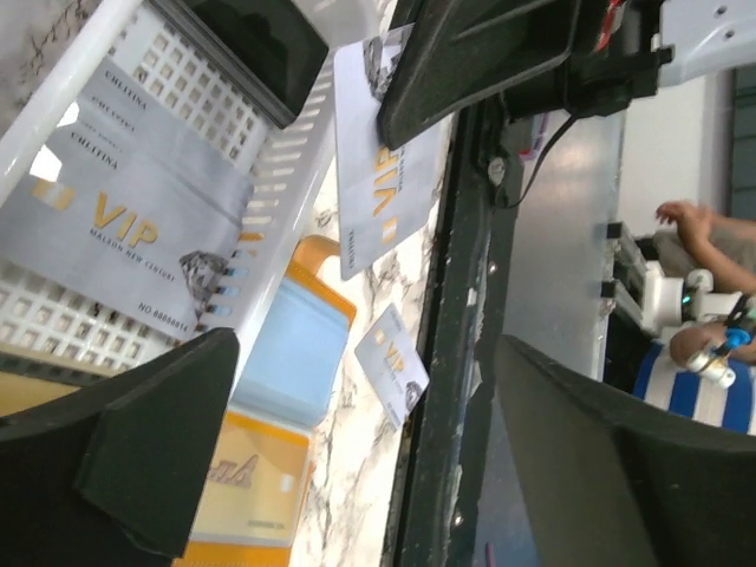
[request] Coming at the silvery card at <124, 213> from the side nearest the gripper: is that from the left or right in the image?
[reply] Right
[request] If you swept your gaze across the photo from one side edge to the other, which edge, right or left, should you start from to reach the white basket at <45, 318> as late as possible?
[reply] Right
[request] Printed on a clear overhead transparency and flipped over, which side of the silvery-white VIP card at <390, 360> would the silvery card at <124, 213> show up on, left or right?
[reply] Right
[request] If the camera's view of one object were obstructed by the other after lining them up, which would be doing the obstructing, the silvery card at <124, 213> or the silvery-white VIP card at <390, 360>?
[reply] The silvery card
